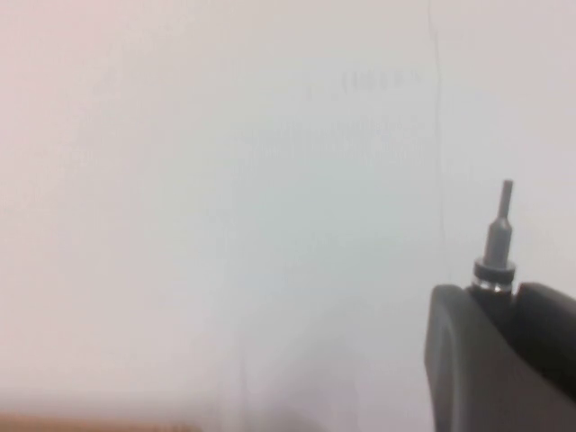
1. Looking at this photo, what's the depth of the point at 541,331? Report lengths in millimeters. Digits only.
107
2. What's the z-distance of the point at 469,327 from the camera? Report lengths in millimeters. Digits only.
95
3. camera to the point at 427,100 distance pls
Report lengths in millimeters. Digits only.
226
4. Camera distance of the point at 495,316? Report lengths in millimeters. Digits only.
120
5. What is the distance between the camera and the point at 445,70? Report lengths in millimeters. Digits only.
223
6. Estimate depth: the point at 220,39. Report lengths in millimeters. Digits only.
234
